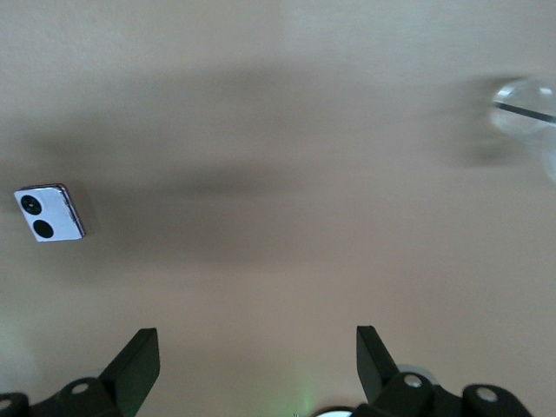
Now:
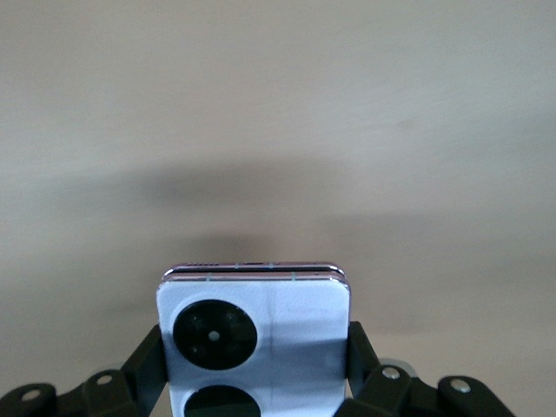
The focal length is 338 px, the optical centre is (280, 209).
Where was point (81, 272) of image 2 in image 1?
[86, 76]
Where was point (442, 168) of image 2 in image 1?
[298, 17]
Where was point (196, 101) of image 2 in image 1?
out of view
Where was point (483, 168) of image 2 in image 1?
[322, 18]
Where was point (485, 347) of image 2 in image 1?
[321, 137]
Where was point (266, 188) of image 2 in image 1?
[193, 25]
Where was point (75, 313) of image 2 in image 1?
[85, 103]
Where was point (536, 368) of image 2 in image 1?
[350, 151]
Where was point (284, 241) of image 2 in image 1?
[205, 61]
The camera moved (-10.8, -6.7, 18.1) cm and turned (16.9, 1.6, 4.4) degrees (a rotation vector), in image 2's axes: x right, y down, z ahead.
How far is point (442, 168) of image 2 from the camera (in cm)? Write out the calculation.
Same point in image 1: (298, 17)
Lens distortion: small
With the camera's turn undone = (298, 17) rotated by (-16.9, -1.6, -4.4) degrees = (277, 132)
Parallax in x = 277 - 442 = -165 px
Pixels from centre = 277 - 280 = -3 px
Depth = (focal length * move right - pixels from centre * move ahead) / parallax = (338 * (-10.8) - (-3) * 18.1) / (-165) = (-3650.4 - (-54.3)) / (-165) = -3596.1 / (-165) = 21.8 cm
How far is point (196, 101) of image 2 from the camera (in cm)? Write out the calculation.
Same point in image 1: out of view, so can't triangulate
Depth by eye ≈ 22.1 cm
